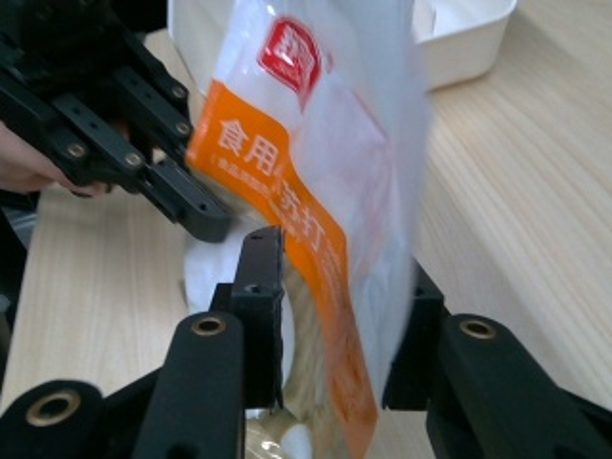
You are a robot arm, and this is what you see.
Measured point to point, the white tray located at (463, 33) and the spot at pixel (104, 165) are 24.1 cm apart.
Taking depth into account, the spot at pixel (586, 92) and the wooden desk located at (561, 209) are 10.9 cm apart.
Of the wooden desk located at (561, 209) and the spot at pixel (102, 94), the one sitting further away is the wooden desk located at (561, 209).
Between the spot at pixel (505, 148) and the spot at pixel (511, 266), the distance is 9.1 cm.
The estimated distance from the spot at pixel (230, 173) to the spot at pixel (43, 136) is 8.8 cm.
